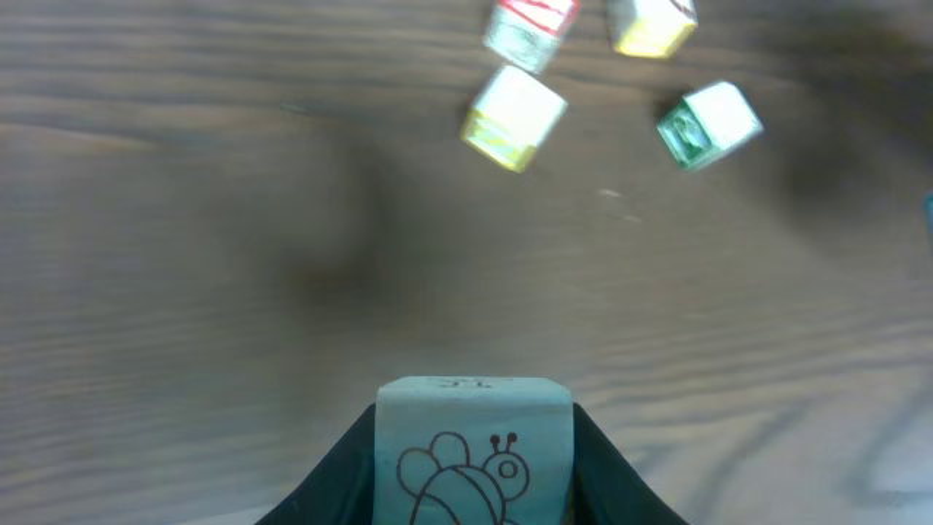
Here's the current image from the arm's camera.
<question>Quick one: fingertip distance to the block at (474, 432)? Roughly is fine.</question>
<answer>It's 19 mm.</answer>
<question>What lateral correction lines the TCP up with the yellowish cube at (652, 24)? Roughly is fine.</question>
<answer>Looks like 98 mm to the right.</answer>
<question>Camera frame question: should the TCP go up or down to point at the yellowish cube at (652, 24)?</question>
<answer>Should be up.</answer>
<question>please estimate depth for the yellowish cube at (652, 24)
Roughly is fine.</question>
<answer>Estimated at 253 mm.</answer>
